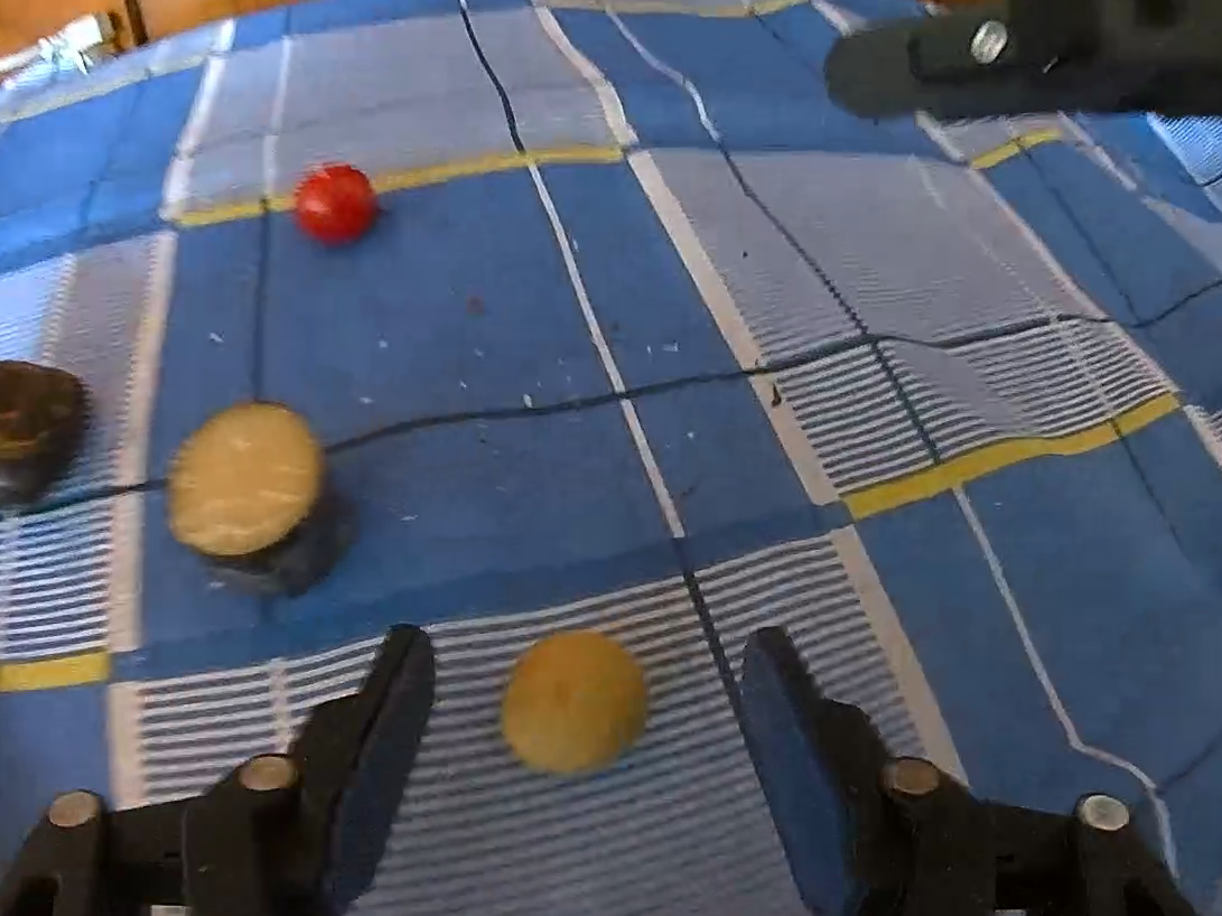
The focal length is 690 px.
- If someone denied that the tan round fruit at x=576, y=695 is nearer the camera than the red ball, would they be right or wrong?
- wrong
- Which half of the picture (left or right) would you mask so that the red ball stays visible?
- right
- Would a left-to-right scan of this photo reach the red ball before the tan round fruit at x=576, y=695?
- yes
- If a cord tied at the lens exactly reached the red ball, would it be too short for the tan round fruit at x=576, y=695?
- no
